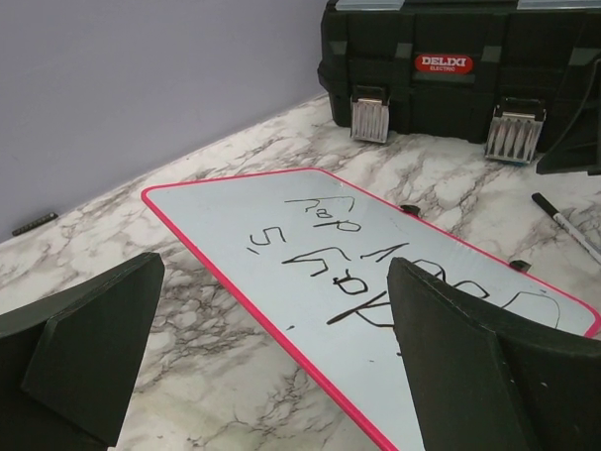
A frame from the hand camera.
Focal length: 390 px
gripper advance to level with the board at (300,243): 6 inches
